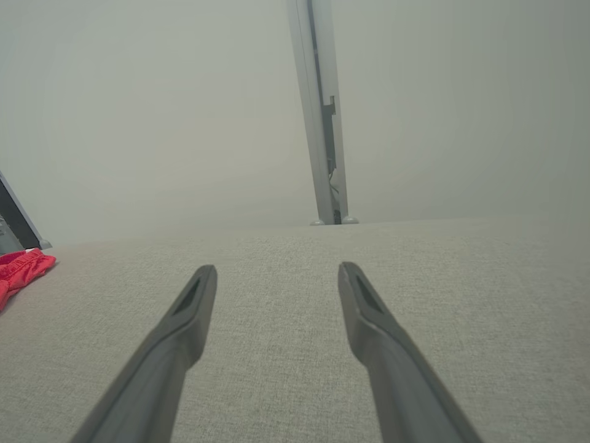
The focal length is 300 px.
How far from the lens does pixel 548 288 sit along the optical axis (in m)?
0.240

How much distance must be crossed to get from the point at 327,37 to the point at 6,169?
3.268 feet

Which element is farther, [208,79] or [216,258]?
[208,79]

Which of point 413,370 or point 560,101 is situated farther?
point 560,101

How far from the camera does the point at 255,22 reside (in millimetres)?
576

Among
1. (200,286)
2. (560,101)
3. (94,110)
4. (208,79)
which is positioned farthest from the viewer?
(94,110)

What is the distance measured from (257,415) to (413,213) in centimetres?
58.5

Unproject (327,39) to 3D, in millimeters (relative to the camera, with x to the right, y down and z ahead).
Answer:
(58, -326, 573)

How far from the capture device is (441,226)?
36.2 cm

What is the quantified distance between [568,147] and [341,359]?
0.611 meters

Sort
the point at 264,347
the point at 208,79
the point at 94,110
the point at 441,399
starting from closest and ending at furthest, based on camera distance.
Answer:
the point at 441,399 → the point at 264,347 → the point at 208,79 → the point at 94,110

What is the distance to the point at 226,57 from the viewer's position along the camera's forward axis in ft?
2.000

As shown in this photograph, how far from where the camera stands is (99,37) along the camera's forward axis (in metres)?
0.638

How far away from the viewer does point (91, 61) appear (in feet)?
2.178

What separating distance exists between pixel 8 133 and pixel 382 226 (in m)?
1.033

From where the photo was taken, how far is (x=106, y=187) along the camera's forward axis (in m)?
0.809

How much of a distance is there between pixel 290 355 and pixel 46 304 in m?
0.318

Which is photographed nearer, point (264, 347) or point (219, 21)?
point (264, 347)

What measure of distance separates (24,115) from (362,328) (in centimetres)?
104.9

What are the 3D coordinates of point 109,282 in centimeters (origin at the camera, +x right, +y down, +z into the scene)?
(-23.0, 7.5, 35.4)

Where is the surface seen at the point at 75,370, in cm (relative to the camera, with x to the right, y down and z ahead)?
(-18.3, 12.4, 22.9)

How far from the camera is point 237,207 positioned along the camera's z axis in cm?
75.0

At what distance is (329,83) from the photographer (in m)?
0.604
